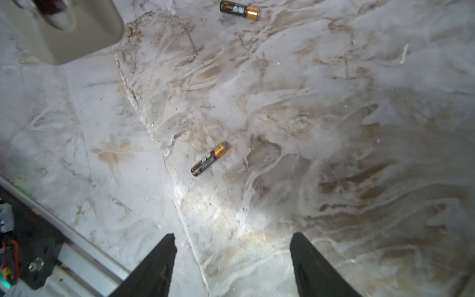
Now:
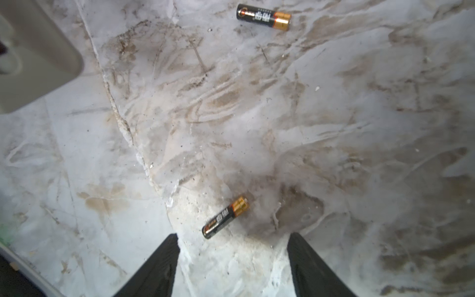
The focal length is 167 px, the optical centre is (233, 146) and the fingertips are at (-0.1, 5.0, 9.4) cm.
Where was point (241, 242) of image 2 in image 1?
[220, 180]
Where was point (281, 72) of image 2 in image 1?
[252, 51]
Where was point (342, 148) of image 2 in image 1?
[295, 107]
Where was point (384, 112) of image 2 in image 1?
[324, 80]
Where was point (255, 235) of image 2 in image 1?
[231, 174]
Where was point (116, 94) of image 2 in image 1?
[125, 69]
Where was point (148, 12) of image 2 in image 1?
[152, 5]
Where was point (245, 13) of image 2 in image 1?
[226, 7]
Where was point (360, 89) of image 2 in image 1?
[308, 63]
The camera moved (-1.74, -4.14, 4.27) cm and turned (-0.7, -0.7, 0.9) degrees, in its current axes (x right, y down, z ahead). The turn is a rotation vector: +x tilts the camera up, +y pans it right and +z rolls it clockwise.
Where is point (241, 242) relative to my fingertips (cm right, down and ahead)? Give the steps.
Match in image 1: (220, 180)
Lens distortion: small
Without the rotation = (220, 180) rotated by (0.7, 0.7, -0.9) degrees = (223, 178)
Shift in y = 178 - 242 = -64 px
Pixels from centre = 178 - 146 = 32 px
Depth = (focal length * move down - pixels from centre * move ahead) / shift = (167 * (-4.14) - 32 * 4.27) / (-64) = (-691.38 - 136.64) / (-64) = -828.02 / (-64) = 12.9 cm
Right of the camera: about 0.6 cm
Down from the camera: about 7.0 cm
From the fingertips = (right, down, depth) - fingertips = (0.6, 7.0, 12.9) - (-0.1, 5.0, 9.4) = (0.7, 2.0, 3.5) cm
Between the fingers? no
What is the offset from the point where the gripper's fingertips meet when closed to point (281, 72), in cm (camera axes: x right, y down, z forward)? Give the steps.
Match in image 1: (252, 51)
Lens distortion: small
Without the rotation = (252, 51) rotated by (0.7, 0.7, -0.9) degrees = (253, 48)
Shift in x = 253 - 281 = -28 px
Pixels from centre = 253 - 233 = 20 px
Depth = (focal length * move right - pixels from centre * move ahead) / shift = (167 * (-1.74) - 20 * 4.27) / (-28) = (-290.58 - 85.4) / (-28) = -375.98 / (-28) = 13.4 cm
Right of the camera: about 3.8 cm
Down from the camera: about -5.6 cm
From the fingertips = (right, down, depth) - fingertips = (3.8, -5.6, 13.4) - (-0.1, 5.0, 9.4) = (3.9, -10.6, 4.0) cm
Between the fingers? no
